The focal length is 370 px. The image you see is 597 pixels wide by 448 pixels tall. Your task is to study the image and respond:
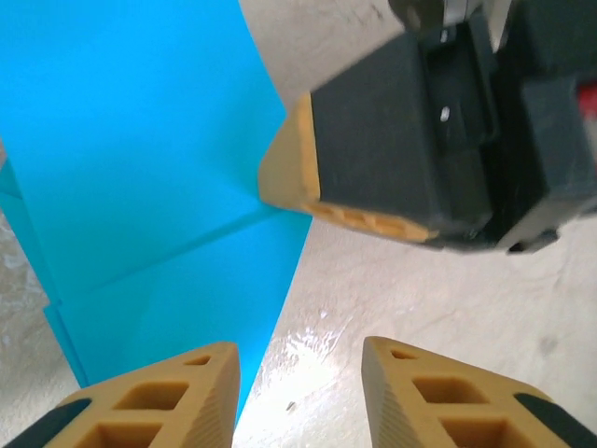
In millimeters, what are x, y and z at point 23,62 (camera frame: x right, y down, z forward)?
(-91, -54, 121)

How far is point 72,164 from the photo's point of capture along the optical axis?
12.4 cm

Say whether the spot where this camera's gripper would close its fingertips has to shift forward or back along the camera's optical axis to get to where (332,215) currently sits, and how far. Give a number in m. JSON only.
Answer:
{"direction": "forward", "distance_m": 0.029}

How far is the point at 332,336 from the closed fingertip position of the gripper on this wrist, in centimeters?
8.6

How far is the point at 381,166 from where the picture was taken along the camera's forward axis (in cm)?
10.0

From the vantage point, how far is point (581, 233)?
11.87 inches

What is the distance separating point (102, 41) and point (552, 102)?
14.4 cm

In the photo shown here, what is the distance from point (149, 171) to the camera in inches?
5.30

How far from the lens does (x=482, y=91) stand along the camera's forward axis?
10.0cm

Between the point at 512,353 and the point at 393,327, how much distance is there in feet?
0.353

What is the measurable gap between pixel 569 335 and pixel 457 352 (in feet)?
0.419

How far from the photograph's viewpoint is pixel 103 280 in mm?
124

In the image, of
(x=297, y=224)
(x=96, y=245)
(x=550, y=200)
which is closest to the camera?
(x=550, y=200)

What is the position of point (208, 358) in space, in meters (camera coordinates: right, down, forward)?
(-0.019, 0.031, 0.081)

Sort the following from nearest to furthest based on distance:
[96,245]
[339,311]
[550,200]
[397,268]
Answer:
[550,200]
[96,245]
[339,311]
[397,268]

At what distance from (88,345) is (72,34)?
110 millimetres

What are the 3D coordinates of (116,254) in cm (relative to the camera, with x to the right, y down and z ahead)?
(-6.3, 1.1, 12.7)

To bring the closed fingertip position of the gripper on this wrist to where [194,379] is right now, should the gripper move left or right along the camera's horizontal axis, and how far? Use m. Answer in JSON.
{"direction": "left", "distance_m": 0.021}

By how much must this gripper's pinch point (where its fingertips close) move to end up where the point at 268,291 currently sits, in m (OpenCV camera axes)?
(-0.012, -0.005, 0.056)

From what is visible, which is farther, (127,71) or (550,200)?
(127,71)

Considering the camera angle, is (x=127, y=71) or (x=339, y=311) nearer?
(x=127, y=71)

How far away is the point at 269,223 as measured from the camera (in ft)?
0.496

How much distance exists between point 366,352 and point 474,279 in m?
0.170

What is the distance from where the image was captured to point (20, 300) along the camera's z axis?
12.0 centimetres

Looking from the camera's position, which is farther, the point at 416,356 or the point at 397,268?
the point at 397,268

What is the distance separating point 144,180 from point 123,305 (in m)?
0.045

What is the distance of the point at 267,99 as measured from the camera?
6.14 inches
